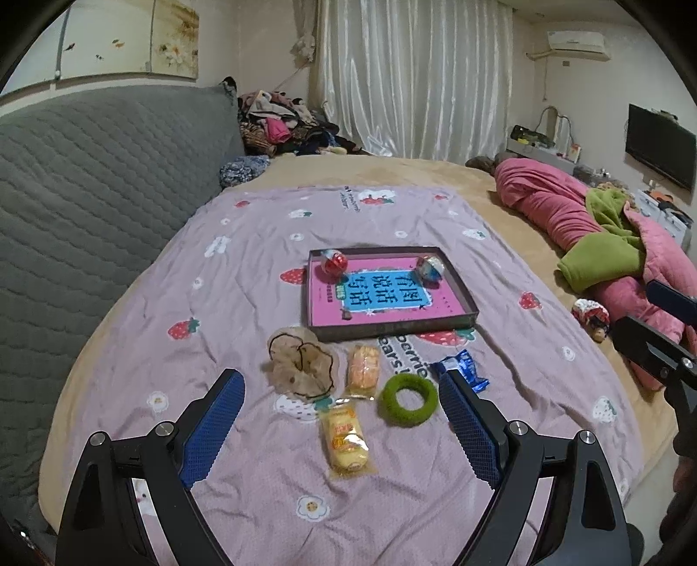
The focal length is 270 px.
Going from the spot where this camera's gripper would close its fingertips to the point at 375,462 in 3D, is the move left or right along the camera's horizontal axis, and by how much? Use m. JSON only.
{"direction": "right", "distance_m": 0.037}

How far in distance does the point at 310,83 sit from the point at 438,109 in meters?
1.32

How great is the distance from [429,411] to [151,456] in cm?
32.2

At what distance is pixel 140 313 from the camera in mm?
437

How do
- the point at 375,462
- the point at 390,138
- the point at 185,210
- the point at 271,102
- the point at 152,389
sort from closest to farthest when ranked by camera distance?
the point at 375,462 → the point at 152,389 → the point at 185,210 → the point at 271,102 → the point at 390,138

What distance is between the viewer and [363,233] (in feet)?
2.26

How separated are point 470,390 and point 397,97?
111.09 inches

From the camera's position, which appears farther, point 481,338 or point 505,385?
point 481,338

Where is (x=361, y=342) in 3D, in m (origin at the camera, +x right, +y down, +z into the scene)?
(0.028, 0.072, 0.437)

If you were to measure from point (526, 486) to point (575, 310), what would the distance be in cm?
66.7

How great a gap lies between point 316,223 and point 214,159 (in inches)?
31.83

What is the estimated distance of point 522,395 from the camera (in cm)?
32.9

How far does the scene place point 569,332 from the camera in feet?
1.36

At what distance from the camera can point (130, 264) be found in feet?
1.81

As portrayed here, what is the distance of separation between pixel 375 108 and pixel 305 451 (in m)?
2.73

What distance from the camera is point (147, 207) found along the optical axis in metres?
0.63

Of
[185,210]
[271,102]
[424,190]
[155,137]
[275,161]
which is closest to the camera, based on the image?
[155,137]

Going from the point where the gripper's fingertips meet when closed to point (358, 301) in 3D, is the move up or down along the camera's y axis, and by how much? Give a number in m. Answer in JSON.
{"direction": "up", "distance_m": 0.028}

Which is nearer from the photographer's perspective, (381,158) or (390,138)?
(381,158)

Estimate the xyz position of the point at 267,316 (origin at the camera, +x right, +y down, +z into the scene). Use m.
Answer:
(-0.138, 0.033, 0.468)

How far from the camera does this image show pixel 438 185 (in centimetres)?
110.2

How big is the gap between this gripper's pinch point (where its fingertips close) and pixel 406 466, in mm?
223

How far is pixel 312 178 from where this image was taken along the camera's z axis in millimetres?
1146

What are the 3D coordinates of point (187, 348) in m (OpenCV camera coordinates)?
(-0.261, 0.084, 0.387)

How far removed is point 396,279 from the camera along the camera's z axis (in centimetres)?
55.7

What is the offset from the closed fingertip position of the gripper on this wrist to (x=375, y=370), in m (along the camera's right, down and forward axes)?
(0.043, 0.065, 0.231)

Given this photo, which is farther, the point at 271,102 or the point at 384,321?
the point at 271,102
